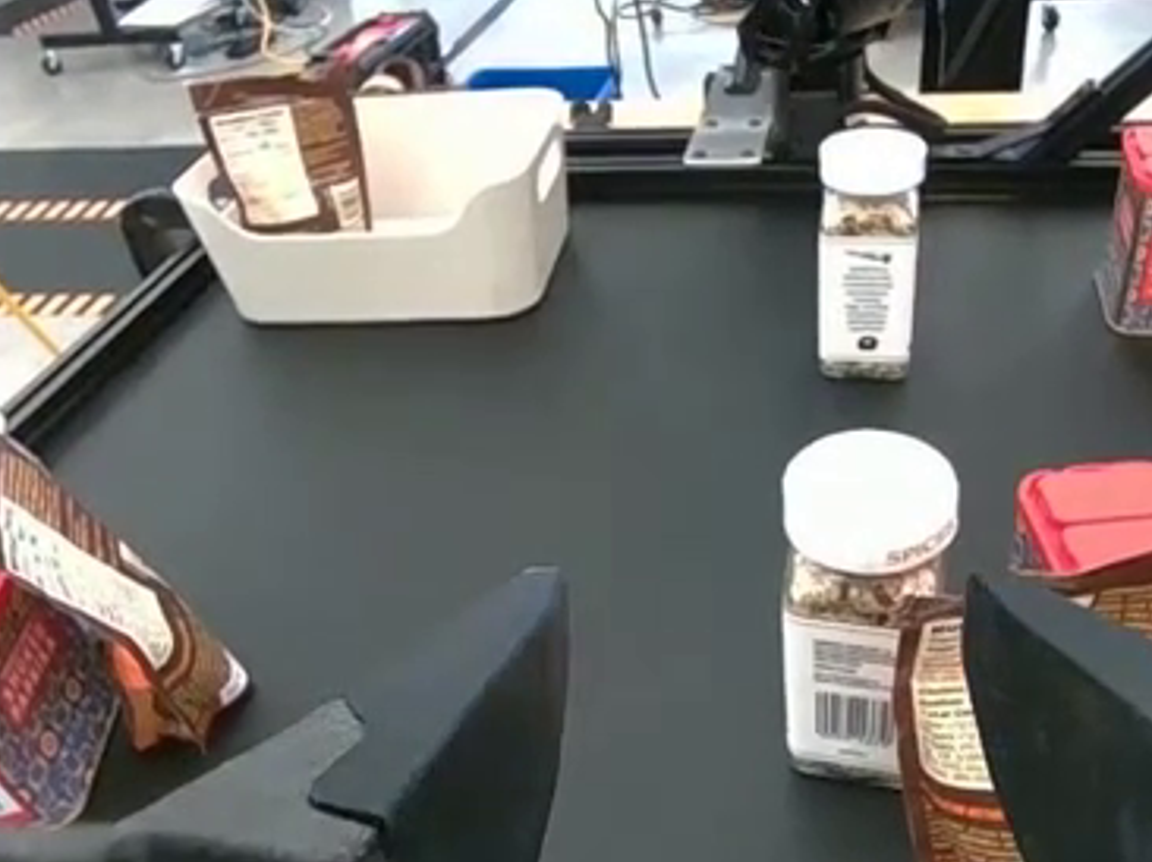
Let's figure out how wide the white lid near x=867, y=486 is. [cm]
around 4 cm
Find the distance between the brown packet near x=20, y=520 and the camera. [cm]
around 30 cm
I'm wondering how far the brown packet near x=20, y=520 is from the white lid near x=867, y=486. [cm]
around 25 cm
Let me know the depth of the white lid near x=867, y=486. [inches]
around 10 in
